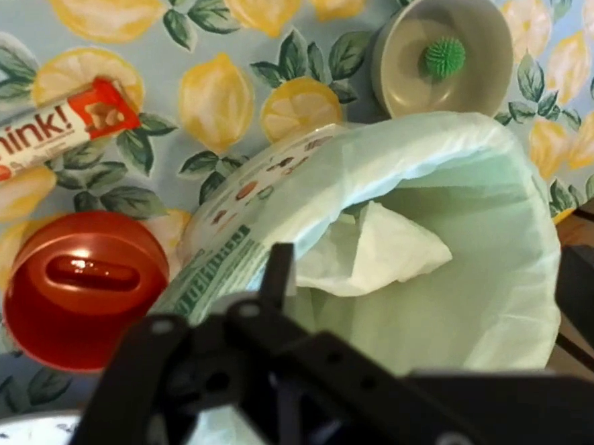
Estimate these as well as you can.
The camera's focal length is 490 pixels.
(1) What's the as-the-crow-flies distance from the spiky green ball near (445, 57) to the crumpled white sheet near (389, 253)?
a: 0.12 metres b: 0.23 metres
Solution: b
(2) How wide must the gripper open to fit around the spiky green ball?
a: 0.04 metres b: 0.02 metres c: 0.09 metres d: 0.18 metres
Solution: a
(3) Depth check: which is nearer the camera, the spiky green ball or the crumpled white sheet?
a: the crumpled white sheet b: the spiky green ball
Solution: a
